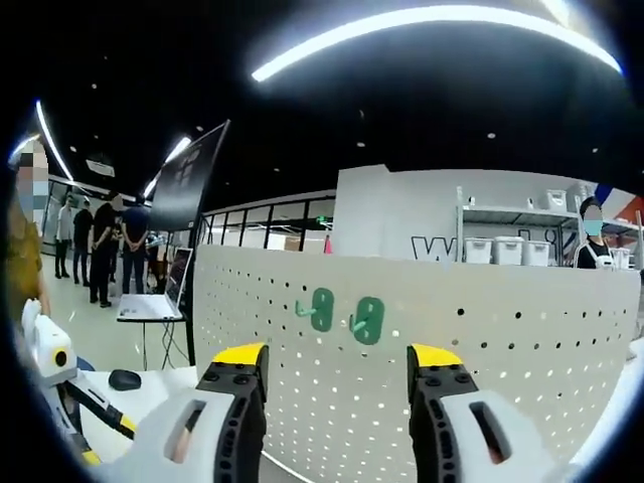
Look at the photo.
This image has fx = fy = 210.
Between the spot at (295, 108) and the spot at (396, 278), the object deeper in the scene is the spot at (295, 108).
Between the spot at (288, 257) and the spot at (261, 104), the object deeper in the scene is the spot at (261, 104).
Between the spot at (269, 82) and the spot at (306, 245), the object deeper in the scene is the spot at (306, 245).
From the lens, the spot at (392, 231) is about 2.68 m away.
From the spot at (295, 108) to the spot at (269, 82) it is 0.47 m.
